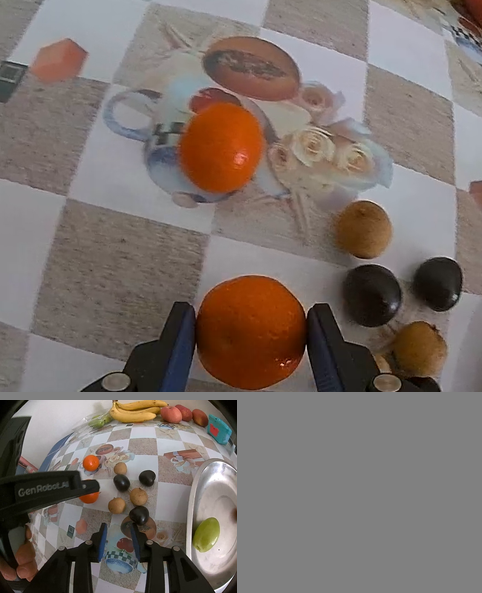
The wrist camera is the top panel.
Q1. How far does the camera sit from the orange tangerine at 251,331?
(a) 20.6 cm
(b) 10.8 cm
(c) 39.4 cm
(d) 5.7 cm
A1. (b)

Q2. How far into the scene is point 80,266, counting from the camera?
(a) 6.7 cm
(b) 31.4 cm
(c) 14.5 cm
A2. (c)

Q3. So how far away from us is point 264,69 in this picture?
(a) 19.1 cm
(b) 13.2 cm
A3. (a)

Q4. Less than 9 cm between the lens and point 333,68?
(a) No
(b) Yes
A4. (a)

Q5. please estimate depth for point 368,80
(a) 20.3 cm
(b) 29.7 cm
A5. (a)

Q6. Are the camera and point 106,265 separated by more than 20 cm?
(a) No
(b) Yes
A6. (a)

